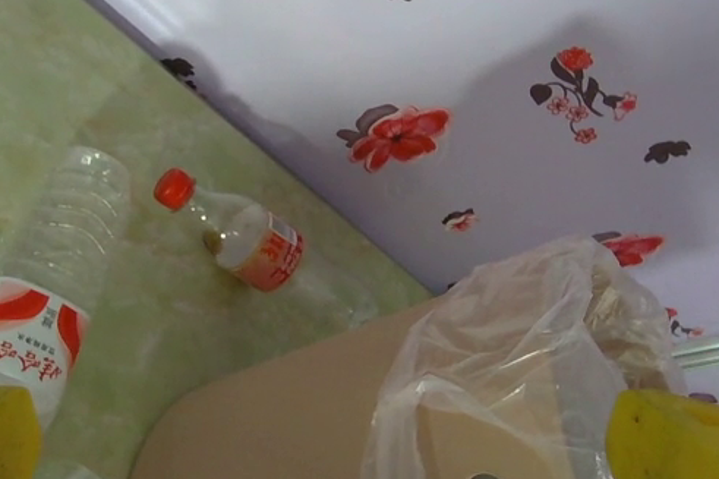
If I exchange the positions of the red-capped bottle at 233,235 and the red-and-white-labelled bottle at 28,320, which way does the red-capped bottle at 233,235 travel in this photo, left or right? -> left
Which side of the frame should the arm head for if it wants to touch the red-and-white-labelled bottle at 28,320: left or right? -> left
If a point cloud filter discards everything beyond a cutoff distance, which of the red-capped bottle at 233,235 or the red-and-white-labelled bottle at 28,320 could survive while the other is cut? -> the red-and-white-labelled bottle
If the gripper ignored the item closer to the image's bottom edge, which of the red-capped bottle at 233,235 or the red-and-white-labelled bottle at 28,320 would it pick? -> the red-capped bottle
